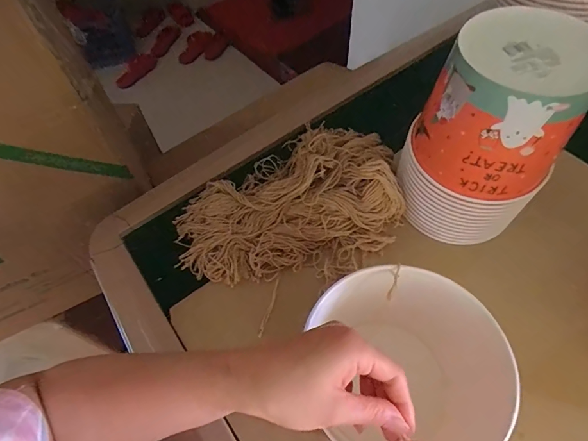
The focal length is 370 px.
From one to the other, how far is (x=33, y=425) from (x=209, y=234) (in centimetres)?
26.9

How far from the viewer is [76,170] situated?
0.56m

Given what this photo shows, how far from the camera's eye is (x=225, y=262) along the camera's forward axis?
482mm

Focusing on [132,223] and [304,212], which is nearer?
[304,212]

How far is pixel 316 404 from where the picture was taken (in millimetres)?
233

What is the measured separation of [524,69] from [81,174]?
1.916ft

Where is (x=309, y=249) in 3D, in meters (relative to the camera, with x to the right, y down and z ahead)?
(0.020, 0.037, 0.483)

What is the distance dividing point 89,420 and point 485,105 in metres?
0.41

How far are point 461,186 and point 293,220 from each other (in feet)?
0.67

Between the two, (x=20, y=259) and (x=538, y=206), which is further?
(x=20, y=259)

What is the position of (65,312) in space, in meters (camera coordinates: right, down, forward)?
(-0.494, 0.198, 0.804)

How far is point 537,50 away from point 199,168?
1.476ft

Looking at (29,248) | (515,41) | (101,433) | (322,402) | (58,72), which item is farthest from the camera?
(29,248)

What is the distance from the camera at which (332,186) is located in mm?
495

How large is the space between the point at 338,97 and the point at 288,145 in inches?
5.37

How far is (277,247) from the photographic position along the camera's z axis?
0.48 meters

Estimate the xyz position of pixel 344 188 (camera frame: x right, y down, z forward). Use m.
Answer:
(0.065, -0.042, 0.491)

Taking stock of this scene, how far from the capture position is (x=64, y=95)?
0.46m

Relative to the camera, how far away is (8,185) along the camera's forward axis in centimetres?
52.2

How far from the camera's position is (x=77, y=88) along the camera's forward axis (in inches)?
18.59

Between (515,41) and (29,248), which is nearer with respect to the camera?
(515,41)

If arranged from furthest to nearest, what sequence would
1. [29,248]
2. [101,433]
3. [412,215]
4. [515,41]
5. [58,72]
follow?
[29,248] > [412,215] > [58,72] > [515,41] > [101,433]

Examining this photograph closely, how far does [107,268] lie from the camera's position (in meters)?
0.53
